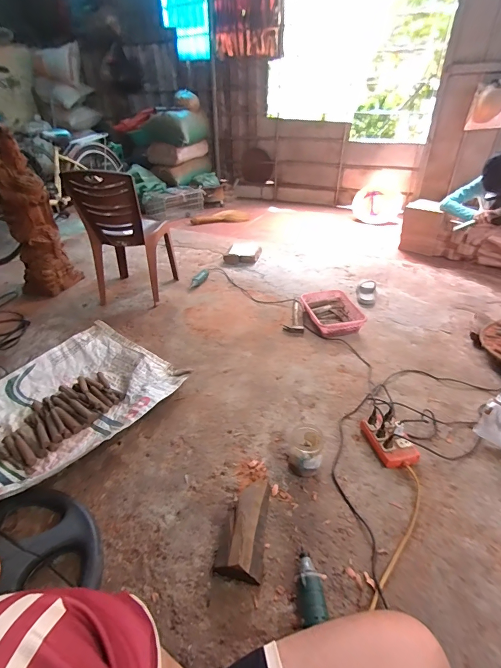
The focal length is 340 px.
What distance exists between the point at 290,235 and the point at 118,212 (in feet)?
4.33

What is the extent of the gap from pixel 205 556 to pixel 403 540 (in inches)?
18.15

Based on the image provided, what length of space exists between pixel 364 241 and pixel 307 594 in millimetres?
2200

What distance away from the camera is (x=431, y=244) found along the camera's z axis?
216.2 cm

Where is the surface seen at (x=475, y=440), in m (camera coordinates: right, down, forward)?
(0.674, 0.318, 1.018)

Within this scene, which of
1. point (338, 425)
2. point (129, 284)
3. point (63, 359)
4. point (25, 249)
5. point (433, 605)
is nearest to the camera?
point (433, 605)

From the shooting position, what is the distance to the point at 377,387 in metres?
1.22

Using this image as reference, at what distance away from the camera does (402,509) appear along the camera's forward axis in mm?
856

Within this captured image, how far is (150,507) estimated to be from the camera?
2.833 ft

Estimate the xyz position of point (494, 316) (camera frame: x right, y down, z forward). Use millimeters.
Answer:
(1132, -79, 1574)

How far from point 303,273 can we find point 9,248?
5.866ft

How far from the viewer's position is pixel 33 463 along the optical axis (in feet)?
3.02

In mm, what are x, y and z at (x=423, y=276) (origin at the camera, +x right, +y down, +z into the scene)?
(1004, -336, 1972)

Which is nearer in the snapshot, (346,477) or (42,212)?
(346,477)

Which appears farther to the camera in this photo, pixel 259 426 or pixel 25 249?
pixel 25 249

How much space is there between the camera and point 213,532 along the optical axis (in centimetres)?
81.7

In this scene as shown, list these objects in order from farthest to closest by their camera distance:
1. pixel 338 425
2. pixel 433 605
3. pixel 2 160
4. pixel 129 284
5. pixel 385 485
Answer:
1. pixel 129 284
2. pixel 2 160
3. pixel 338 425
4. pixel 385 485
5. pixel 433 605

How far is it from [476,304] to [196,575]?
5.533 feet

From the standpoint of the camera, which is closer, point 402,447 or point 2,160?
point 402,447

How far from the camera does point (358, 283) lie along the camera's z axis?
183.3 cm

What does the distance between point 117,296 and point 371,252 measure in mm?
1625

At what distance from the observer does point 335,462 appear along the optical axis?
3.184 feet

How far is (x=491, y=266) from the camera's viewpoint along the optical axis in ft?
6.49
